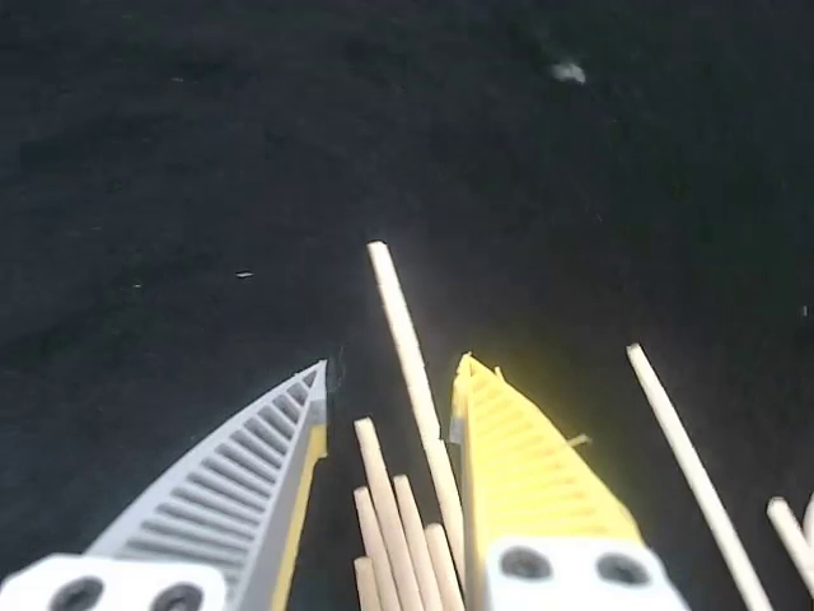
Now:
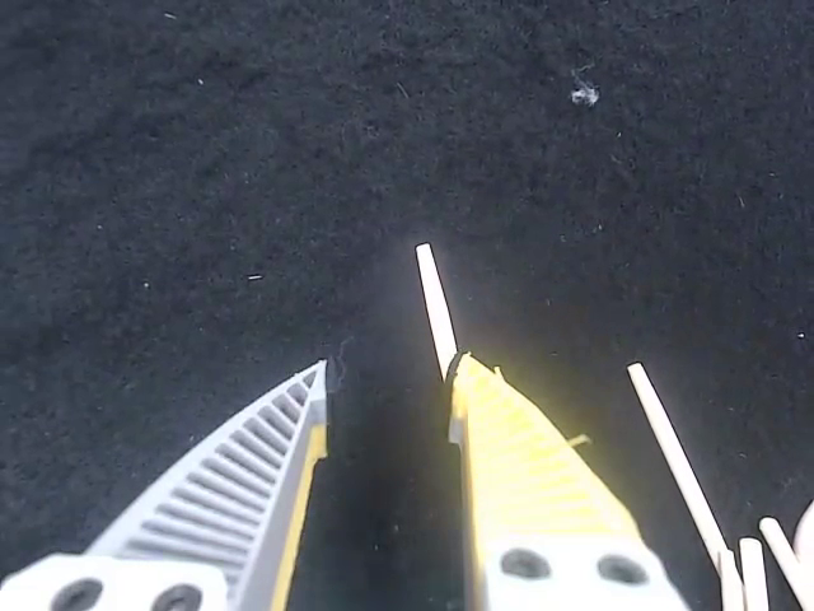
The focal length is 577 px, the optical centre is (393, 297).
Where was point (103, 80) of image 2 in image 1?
[93, 83]
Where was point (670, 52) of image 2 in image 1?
[666, 36]
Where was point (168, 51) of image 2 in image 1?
[157, 52]
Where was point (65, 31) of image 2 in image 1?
[54, 35]
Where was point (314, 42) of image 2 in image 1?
[303, 38]
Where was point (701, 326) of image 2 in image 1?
[703, 312]
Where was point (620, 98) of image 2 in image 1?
[614, 84]
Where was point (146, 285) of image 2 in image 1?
[137, 286]
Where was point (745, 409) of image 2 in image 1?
[750, 394]
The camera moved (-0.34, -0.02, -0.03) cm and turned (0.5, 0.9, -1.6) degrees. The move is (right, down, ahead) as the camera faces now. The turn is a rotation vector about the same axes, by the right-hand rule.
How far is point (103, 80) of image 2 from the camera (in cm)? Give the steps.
Match in image 1: (93, 83)
Lens distortion: small
Without the rotation = (93, 83) rotated by (-0.5, -0.9, 1.6) degrees = (88, 79)
Shift in x = 88 - 103 = -15 px
Pixels from centre = 88 - 393 = -305 px
Depth = (focal length * move right - pixels from centre * move ahead) / shift = (577 * (-0.34) - (-305) * (-0.03)) / (-15) = (-196.18 - 9.15) / (-15) = -205.33 / (-15) = 13.7 cm
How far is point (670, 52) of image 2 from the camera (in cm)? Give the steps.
Match in image 1: (666, 36)
Lens distortion: small
Without the rotation = (666, 36) rotated by (-0.5, -0.9, 1.6) degrees = (661, 51)
Shift in x = 661 - 670 = -9 px, too small to triangulate
Depth by eye ~ 19.3 cm
